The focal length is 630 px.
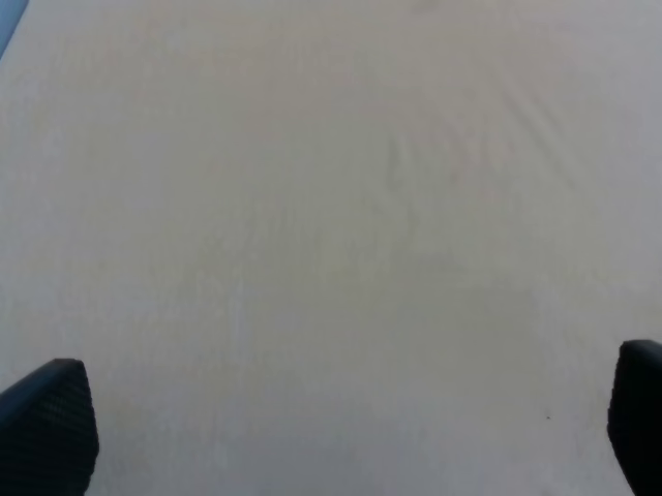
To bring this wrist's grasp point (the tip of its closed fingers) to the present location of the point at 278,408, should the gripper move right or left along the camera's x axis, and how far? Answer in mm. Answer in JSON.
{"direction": "left", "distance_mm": 35}

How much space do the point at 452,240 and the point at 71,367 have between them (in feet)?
1.13

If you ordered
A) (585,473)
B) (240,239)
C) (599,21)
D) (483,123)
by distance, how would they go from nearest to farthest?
1. (585,473)
2. (240,239)
3. (483,123)
4. (599,21)

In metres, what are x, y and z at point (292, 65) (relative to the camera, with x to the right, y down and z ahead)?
(-0.034, -0.150, 0.514)

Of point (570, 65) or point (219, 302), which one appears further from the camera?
point (570, 65)

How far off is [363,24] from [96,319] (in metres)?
0.33

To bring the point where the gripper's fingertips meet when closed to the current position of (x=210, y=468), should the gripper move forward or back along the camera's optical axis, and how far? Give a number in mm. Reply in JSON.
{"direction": "forward", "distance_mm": 222}

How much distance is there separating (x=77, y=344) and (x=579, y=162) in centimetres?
36.9

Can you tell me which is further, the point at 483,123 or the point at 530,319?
the point at 483,123

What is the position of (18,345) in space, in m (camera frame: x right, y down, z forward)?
(-0.185, 0.056, 0.373)

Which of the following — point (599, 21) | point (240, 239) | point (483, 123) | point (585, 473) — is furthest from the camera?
point (599, 21)

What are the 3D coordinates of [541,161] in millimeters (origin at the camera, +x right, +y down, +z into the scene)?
(154, -66, 473)

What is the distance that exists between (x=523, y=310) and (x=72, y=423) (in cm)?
33.7

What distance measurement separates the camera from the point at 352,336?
388mm

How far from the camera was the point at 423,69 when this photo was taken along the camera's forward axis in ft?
1.71

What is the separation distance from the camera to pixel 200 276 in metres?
0.41

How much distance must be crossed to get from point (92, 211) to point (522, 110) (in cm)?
33.1

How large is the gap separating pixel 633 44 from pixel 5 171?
20.21 inches

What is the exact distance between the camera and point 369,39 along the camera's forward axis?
0.54 meters

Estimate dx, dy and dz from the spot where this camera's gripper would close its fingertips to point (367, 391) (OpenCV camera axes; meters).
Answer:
(0.016, 0.055, 0.250)

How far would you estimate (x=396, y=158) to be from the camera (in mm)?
467

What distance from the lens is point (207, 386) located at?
0.37m

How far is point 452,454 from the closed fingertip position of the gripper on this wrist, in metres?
0.26

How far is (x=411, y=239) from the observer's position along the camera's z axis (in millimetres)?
429

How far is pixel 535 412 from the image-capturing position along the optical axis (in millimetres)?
369

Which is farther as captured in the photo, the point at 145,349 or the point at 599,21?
the point at 599,21

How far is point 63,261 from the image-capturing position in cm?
40.5
